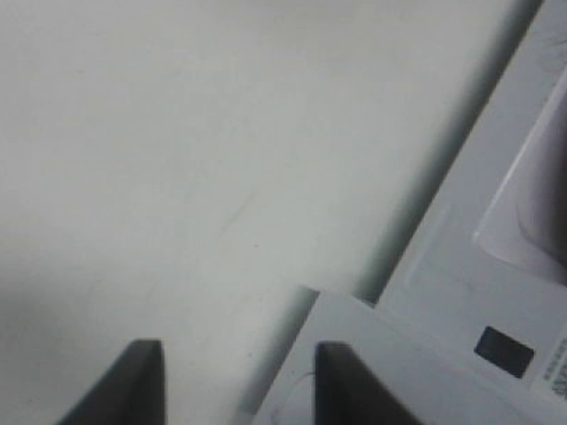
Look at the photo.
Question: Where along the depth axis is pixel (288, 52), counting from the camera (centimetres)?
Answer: 26.8

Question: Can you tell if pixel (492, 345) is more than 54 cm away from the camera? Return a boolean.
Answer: false

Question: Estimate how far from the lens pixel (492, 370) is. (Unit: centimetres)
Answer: 24.1

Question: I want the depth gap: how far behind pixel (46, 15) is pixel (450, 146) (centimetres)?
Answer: 11.6

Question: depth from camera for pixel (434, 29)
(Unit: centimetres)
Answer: 30.5

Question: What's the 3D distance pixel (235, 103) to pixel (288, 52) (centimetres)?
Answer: 2.9

